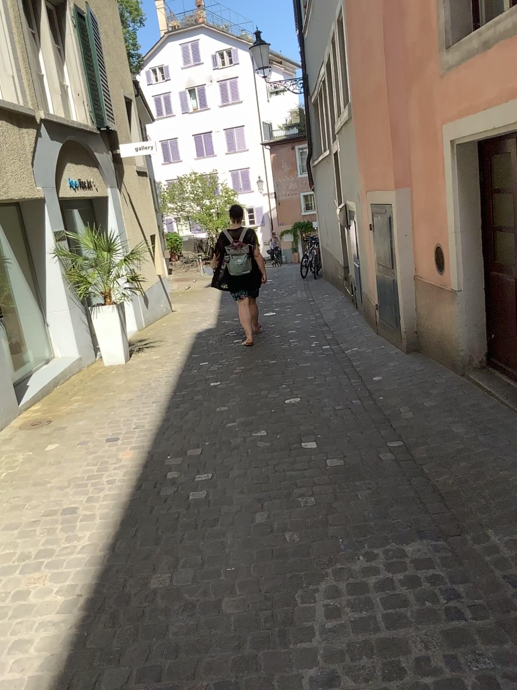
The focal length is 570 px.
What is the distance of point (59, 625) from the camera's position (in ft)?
7.00

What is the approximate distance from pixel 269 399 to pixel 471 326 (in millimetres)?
1605

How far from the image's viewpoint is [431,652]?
1.81 meters

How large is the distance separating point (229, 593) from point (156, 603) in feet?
0.92

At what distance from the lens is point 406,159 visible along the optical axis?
4637 mm

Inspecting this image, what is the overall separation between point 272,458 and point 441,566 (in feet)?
4.47

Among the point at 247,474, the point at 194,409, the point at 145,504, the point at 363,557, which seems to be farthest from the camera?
the point at 194,409

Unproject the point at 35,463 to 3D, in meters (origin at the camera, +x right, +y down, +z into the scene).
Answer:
(-1.48, 0.79, 3.78)

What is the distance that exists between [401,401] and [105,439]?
2120 mm

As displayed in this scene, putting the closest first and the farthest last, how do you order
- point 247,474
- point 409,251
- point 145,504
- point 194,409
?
point 145,504, point 247,474, point 194,409, point 409,251

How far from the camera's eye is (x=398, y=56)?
4629 mm

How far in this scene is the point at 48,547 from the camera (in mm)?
2695

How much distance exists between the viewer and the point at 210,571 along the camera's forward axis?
2.36 m

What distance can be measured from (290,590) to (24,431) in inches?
121

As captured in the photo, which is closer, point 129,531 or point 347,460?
point 129,531

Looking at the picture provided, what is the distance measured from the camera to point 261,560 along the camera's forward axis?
2395 mm

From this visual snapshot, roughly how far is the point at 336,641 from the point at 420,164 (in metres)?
3.56

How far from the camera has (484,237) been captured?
157 inches

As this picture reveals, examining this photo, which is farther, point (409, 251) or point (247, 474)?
point (409, 251)

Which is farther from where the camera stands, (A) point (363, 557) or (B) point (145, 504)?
(B) point (145, 504)

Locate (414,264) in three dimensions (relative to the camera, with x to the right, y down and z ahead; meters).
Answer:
(1.31, -0.66, 4.85)

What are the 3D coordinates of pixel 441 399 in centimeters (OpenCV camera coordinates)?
(127, 39, 400)

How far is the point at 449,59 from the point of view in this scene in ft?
12.1
